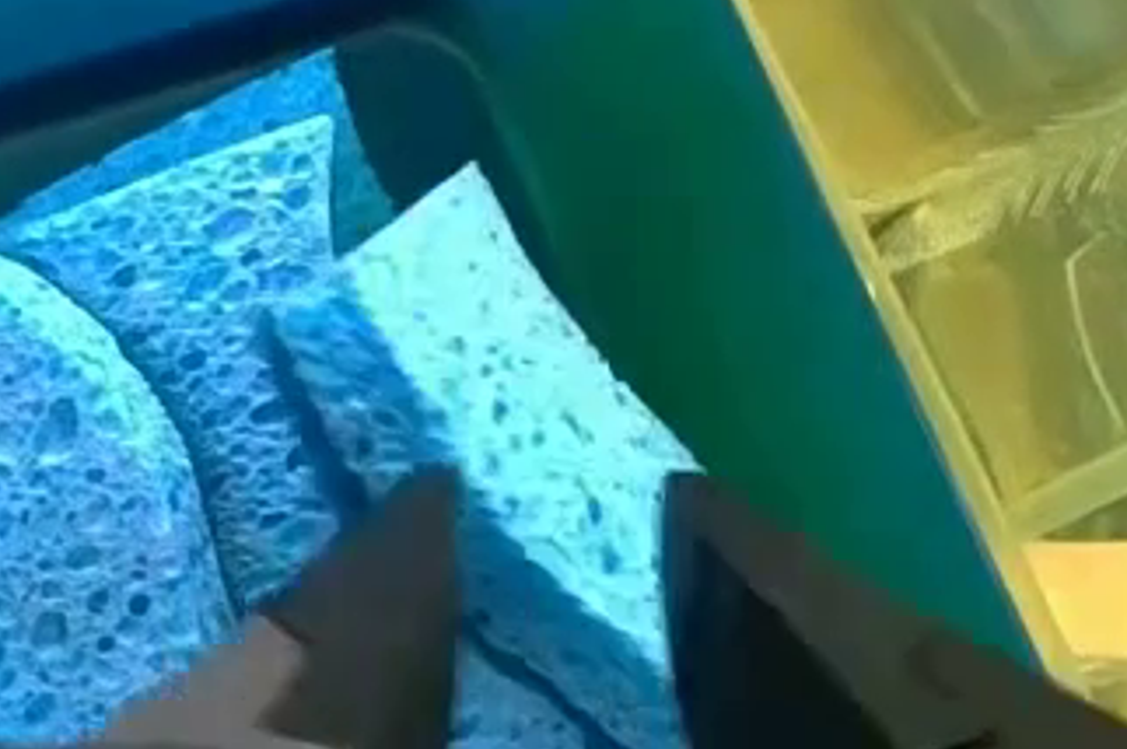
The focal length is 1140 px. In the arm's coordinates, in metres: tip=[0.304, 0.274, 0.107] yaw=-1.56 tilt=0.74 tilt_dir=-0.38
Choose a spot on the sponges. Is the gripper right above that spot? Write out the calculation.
Sponges: at (204, 442)
Spot straight below the gripper: (514, 555)
Gap right in the image ≈ -0.033 m
Gap up in the image ≈ 0.016 m
Image right, in the arm's axes = (cos(yaw), sin(yaw)) = (cos(-1.56), sin(-1.56)) = (0.011, -1.000)
Image up, in the arm's axes = (-sin(yaw), cos(yaw)) = (1.000, 0.011)
Move = gap right × image right + gap up × image up = -0.033 × (0.011, -1.000) + 0.016 × (1.000, 0.011) = (0.016, 0.033) m
New position = tip + move = (0.304, 0.274) + (0.016, 0.033) = (0.320, 0.307) m
Length of the move = √(0.016² + 0.033²) = 0.037 m
Lined up (within 0.02 m)? 0.037 ≥ 0.02, so no
